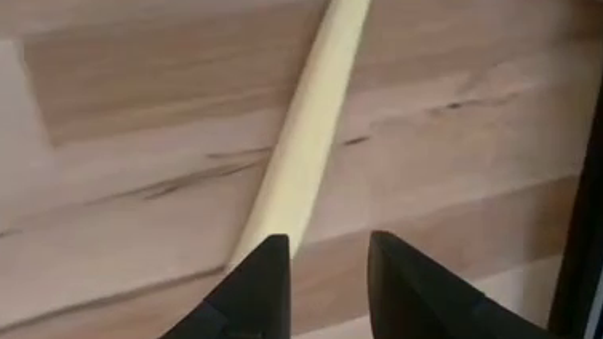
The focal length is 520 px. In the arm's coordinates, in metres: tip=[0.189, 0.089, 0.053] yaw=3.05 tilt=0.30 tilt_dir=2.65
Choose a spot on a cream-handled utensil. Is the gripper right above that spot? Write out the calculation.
Cream-handled utensil: at (306, 138)
Where the gripper would land: (257, 133)
Error right in the image ≈ 0.014 m
Error up in the image ≈ -0.001 m
Image right, in the arm's axes = (cos(yaw), sin(yaw)) = (cos(3.05), sin(3.05)) = (-0.996, 0.091)
Image up, in the arm's axes = (-sin(yaw), cos(yaw)) = (-0.091, -0.996)
Move = error right × image right + error up × image up = 0.014 × (-0.996, 0.091) + (-0.001) × (-0.091, -0.996) = (-0.014, 0.002) m
Target = tip + move = (0.189, 0.089) + (-0.014, 0.002) = (0.175, 0.091) m
Length of the move = √((-0.014)² + 0.002²) = 0.014 m
Lined up (within 0.02 m)? 0.014 < 0.02, so yes
